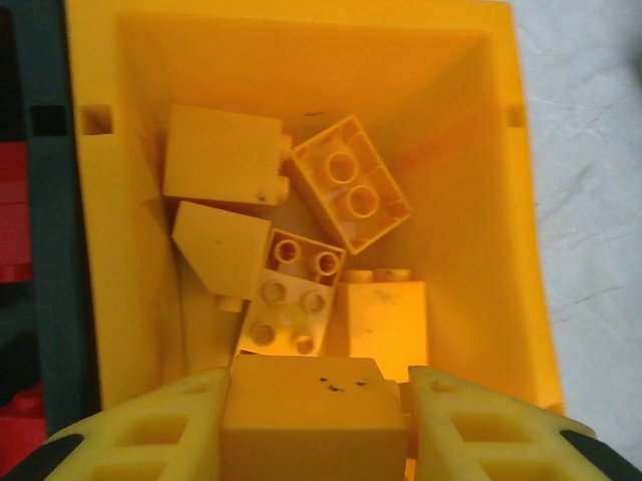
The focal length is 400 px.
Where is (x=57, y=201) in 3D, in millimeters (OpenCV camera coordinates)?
(-56, -9, 85)

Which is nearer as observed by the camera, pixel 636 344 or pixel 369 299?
pixel 369 299

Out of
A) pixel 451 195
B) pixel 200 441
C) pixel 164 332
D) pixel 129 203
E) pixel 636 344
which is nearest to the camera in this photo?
pixel 200 441

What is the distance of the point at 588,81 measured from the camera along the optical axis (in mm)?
218

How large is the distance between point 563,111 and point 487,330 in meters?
0.15

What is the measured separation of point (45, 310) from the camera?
84 mm

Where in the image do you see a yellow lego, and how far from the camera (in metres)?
(306,421), 0.076 metres

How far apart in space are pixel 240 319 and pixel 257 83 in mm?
91

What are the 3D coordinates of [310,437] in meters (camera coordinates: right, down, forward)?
(-0.001, 0.037, 0.075)

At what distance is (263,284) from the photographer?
0.15 metres

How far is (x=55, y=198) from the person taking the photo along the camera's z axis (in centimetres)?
8.5

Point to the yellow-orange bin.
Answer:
(522, 200)

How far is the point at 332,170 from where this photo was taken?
0.525 feet

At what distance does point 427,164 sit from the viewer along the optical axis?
158 millimetres

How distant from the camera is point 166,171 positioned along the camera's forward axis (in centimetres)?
13.1

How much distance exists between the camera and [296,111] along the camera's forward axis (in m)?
0.15

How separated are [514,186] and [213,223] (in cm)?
9.6

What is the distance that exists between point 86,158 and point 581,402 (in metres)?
0.25
